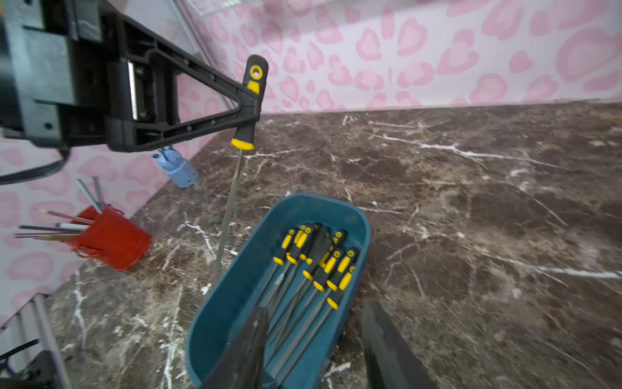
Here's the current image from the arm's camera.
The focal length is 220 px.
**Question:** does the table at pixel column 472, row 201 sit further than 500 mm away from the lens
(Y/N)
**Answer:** N

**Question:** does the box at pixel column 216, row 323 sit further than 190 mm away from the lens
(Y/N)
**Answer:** Y

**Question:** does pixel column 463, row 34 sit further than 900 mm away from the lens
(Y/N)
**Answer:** N

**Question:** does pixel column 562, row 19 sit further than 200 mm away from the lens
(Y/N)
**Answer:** Y

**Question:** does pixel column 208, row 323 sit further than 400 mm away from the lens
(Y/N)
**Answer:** N

